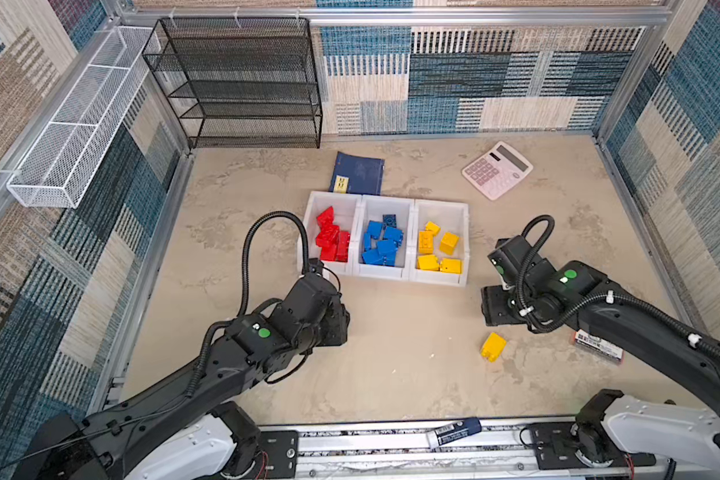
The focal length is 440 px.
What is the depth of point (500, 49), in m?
1.063
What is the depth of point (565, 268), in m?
0.609
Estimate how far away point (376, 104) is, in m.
1.184
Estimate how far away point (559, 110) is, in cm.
121.1
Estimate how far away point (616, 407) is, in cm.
64.4
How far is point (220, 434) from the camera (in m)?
0.624
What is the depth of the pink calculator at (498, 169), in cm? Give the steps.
Real size ~ 12.5 cm
Edges: (483, 151), (512, 187)
Size in the image = sqrt((512 - 483)**2 + (187 - 151)**2) = 46 px
Depth = focal length * real size / size in the image = 440 * 12.5 / 46 = 119.6 cm
